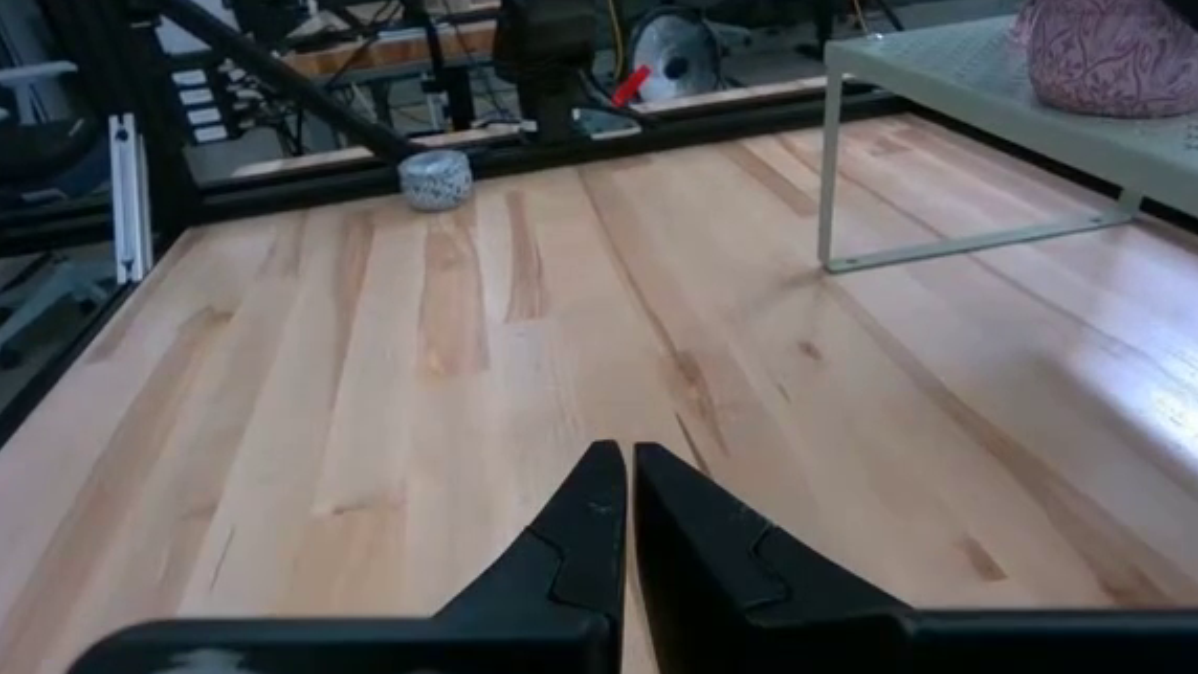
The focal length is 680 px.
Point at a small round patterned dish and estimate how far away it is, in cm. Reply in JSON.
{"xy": [436, 170], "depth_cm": 58.9}
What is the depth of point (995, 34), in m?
0.344
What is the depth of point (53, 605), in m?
0.277
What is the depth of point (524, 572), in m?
0.065
